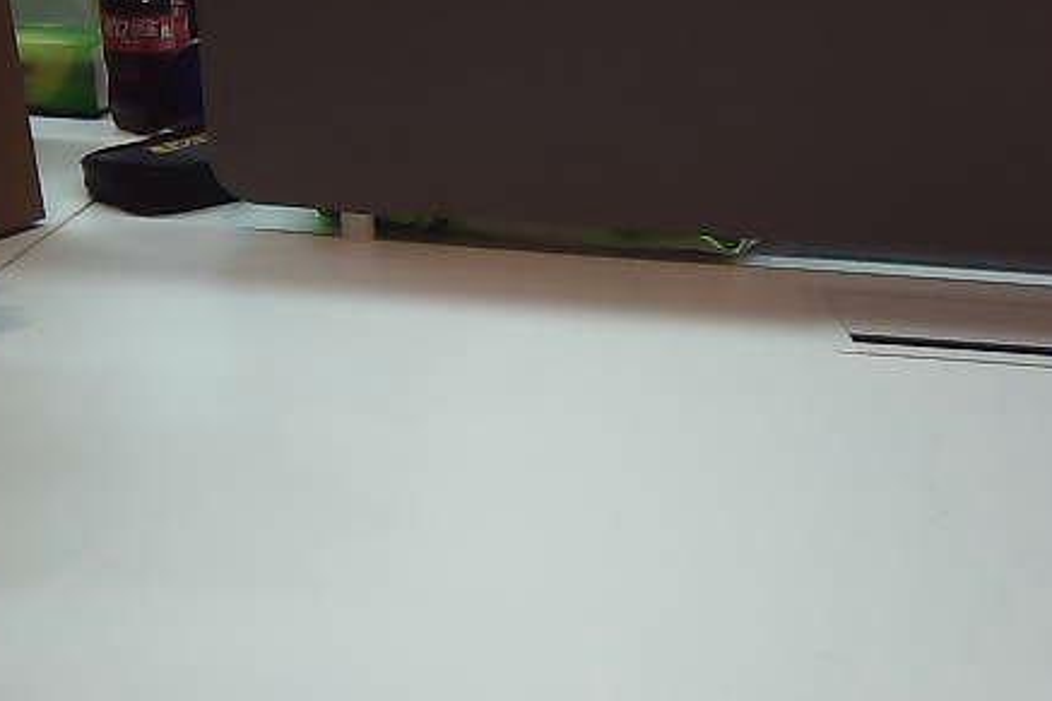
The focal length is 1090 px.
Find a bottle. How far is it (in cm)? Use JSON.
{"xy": [143, 34], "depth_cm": 94.5}
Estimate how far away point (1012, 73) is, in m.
0.674
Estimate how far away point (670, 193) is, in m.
0.730
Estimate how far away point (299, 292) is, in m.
0.672
